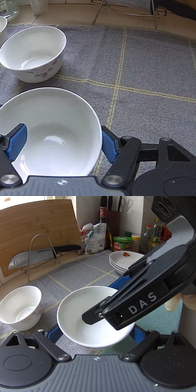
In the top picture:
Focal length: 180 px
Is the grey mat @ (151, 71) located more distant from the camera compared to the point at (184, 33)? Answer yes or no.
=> No.
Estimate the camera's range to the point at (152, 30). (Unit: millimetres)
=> Estimated at 352 millimetres.
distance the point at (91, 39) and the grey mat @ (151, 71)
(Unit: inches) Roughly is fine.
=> The distance is about 5 inches.
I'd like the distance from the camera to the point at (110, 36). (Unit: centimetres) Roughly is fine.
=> The point at (110, 36) sits about 35 centimetres away.
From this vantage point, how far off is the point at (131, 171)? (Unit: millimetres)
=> Roughly 67 millimetres from the viewpoint.
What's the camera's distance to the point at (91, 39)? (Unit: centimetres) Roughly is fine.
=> Depth: 34 centimetres.
